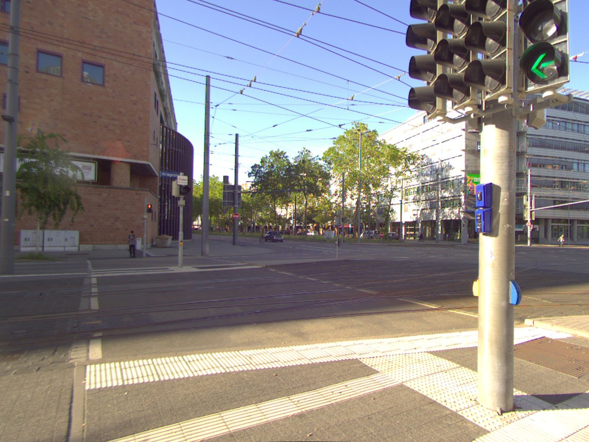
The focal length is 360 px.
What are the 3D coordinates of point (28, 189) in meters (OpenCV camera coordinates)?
(-13.79, -1.58, 19.40)

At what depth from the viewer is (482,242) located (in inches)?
118

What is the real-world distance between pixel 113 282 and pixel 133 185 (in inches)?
1052

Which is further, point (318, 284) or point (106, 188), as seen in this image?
point (106, 188)

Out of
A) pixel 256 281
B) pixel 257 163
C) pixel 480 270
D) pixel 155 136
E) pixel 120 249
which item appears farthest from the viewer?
pixel 257 163

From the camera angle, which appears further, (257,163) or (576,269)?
(257,163)

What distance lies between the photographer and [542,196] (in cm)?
5918

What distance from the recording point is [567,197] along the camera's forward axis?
6086 centimetres

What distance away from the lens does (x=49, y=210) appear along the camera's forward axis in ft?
70.5

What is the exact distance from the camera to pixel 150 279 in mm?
10428

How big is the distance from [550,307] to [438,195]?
62208mm

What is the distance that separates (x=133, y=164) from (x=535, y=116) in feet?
101

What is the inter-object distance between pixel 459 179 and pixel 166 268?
57.2 meters

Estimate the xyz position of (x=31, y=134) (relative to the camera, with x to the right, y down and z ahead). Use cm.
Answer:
(-1748, -550, 2488)

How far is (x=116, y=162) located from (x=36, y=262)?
1243 cm

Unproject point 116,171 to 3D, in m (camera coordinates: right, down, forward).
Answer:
(-13.32, -3.54, 27.79)

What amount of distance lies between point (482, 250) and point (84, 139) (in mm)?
29332

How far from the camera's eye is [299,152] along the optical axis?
5575 centimetres

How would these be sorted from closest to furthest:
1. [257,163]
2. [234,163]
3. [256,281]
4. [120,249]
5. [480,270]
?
[480,270], [256,281], [120,249], [234,163], [257,163]

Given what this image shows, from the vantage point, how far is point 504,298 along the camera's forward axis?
25.7 ft

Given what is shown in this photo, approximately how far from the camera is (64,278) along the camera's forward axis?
10.3 meters

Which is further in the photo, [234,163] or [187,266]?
[234,163]

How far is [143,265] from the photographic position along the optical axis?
1483 cm
